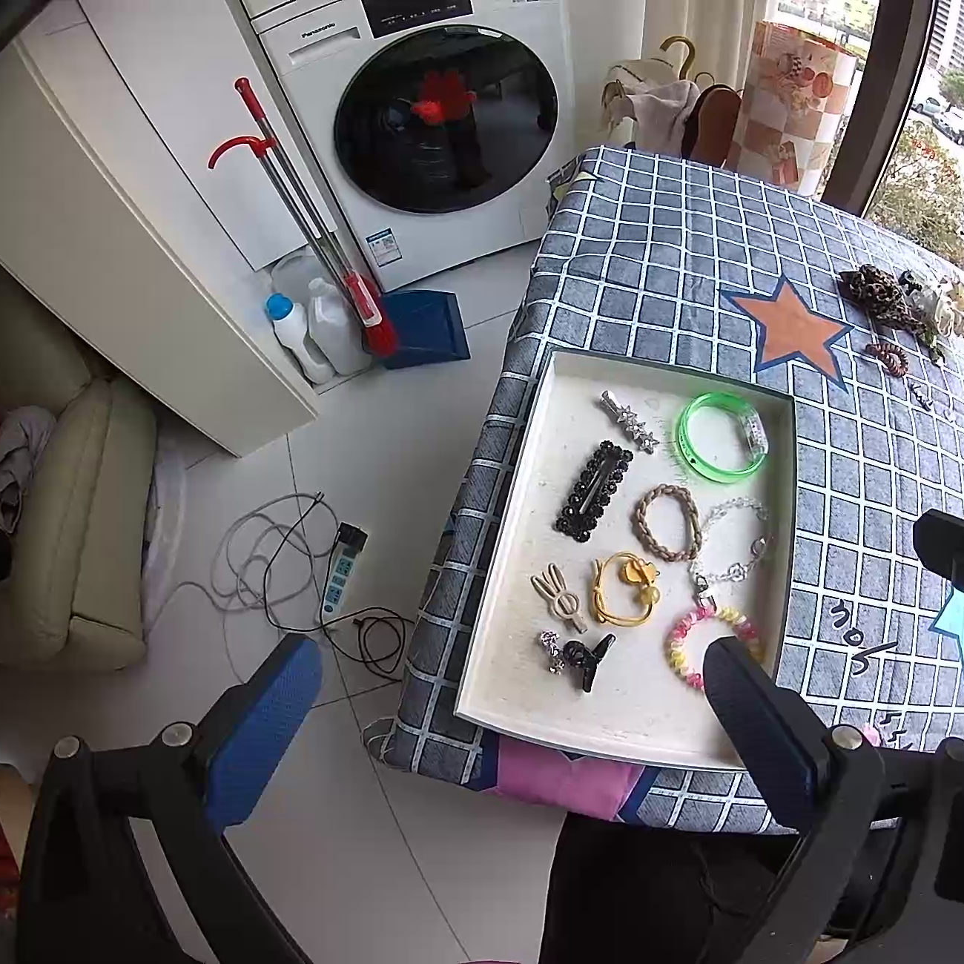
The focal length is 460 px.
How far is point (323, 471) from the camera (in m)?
1.038
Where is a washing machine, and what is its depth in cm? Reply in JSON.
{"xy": [431, 126], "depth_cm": 70.7}
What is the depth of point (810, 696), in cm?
27.7
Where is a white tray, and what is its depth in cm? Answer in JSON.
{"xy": [541, 474], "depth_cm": 36.2}
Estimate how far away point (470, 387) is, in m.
1.064
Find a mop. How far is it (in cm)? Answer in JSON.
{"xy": [313, 222], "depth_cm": 82.3}
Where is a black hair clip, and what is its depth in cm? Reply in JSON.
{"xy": [595, 485], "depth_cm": 34.5}
